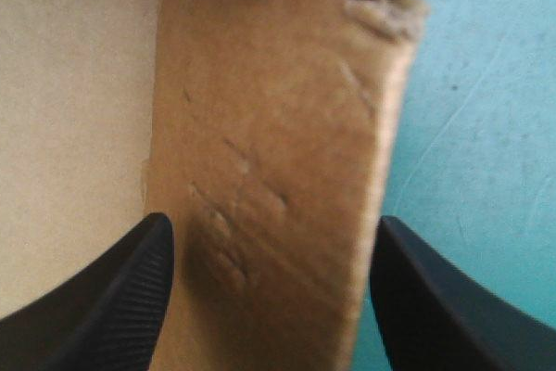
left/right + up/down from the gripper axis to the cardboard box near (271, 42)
left 0.0 cm and up 5.7 cm
